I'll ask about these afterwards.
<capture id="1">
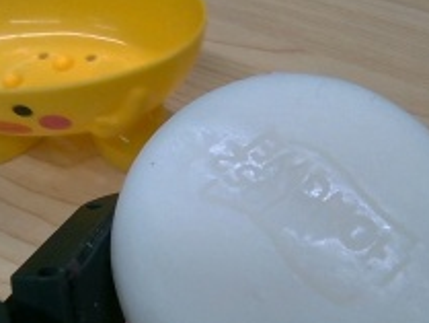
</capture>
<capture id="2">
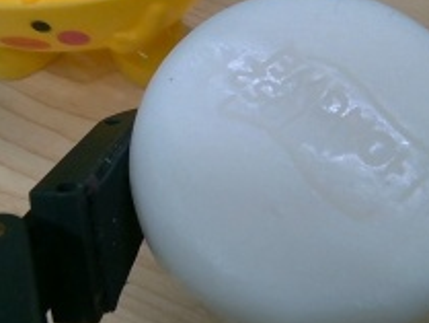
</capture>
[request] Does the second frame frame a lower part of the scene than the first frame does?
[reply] Yes.
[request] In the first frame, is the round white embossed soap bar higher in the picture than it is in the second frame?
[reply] No.
